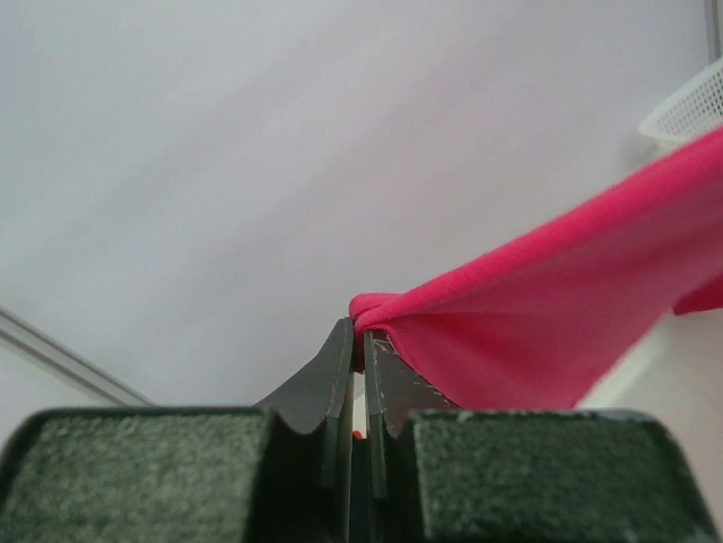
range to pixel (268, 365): 76.4 cm
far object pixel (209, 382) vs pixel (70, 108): pixel (209, 382)
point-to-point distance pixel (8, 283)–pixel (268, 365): 38.2 cm
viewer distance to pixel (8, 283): 55.6 cm
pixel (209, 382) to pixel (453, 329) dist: 66.6 cm
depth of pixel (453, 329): 15.3 cm
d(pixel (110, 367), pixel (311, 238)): 35.6 cm
